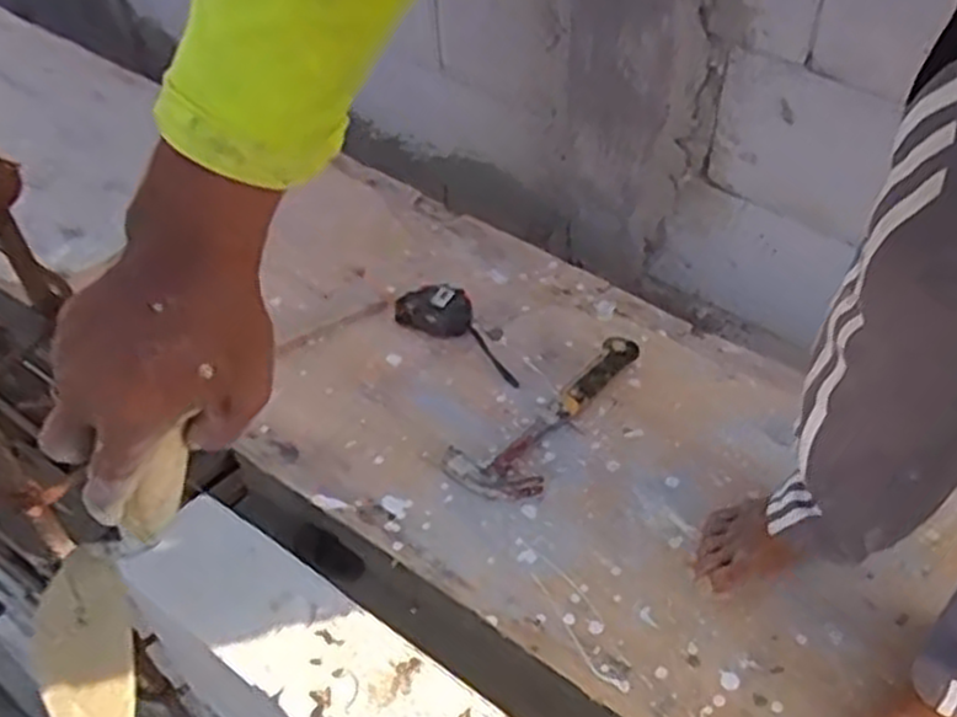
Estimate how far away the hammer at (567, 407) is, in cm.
102.4
